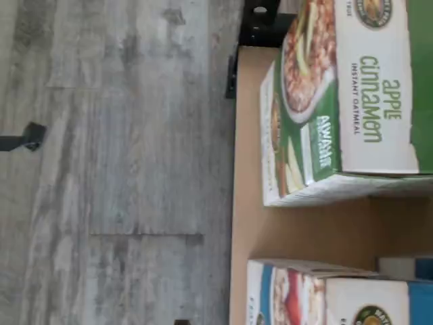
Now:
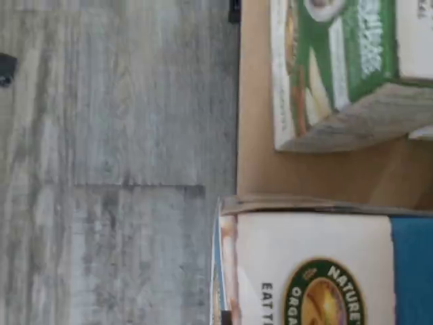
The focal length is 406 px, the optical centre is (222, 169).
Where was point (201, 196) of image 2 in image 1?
[200, 243]
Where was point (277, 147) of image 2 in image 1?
[265, 204]
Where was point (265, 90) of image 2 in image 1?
[255, 158]
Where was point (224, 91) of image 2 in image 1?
[221, 155]
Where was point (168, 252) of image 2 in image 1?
[171, 294]
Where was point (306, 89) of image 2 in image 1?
[286, 165]
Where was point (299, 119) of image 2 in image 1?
[281, 186]
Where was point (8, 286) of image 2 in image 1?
[28, 324]
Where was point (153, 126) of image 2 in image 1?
[160, 183]
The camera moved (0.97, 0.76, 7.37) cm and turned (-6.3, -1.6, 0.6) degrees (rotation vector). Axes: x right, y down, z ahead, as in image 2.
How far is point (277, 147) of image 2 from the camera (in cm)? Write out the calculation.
Match in image 1: (265, 204)
Lens distortion: small
Without the rotation = (265, 204) rotated by (6.3, 1.6, -0.6) degrees = (276, 159)
Shift in y = 159 − 147 = 12 px
Pixels from centre = 159 − 169 = -10 px
Depth = (focal length × move down − pixels from centre × move ahead) / shift = (406 × 0.76 − (-10) × 7.37) / 12 = (308.56 − (-73.7)) / 12 = 382.26 / 12 = 31.9 cm
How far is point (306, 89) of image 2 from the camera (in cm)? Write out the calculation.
Match in image 1: (286, 165)
Lens distortion: small
Without the rotation = (286, 165) rotated by (6.3, 1.6, -0.6) degrees = (298, 119)
Shift in y = 119 − 89 = 30 px
Pixels from centre = 119 − 169 = -50 px
Depth = (focal length × move down − pixels from centre × move ahead) / shift = (406 × 0.76 − (-50) × 7.37) / 30 = (308.56 − (-368.5)) / 30 = 677.06 / 30 = 22.6 cm
